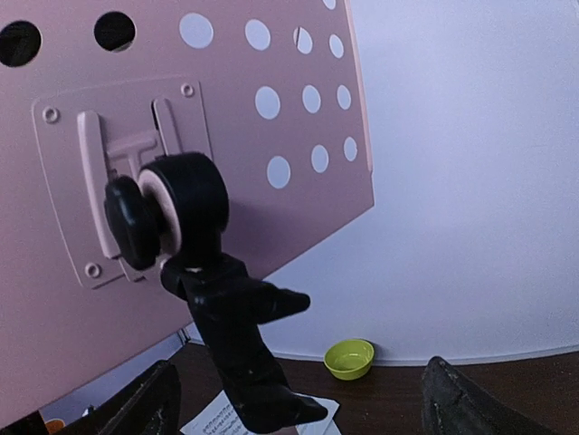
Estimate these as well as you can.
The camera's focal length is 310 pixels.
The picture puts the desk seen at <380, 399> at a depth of 53.1 centimetres.
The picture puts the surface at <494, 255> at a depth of 49.4 centimetres.
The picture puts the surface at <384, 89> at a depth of 50.3 centimetres.
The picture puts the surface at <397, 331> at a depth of 62.1 centimetres.
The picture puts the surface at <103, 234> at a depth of 10.5 centimetres.
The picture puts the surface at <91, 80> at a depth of 9.5 centimetres.
